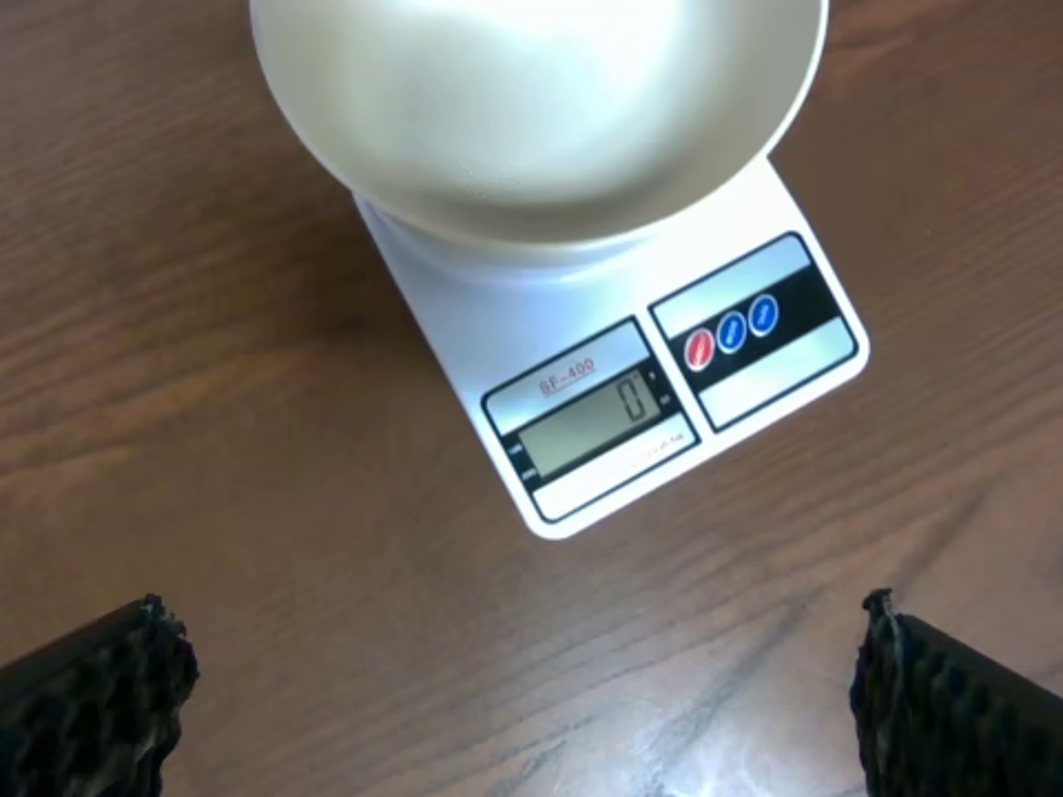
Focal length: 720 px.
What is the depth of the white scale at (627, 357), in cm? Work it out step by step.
Real size ≈ 15.0 cm
Edges: (450, 378), (790, 196)
Size in the image = √((790 − 450)² + (378 − 196)²) = 386 px
Distance = focal length × real size / size in the image = 720 × 15.0 / 386 = 28.0 cm
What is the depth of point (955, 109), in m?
0.312
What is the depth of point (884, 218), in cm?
30.4
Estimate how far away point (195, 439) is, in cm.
28.8
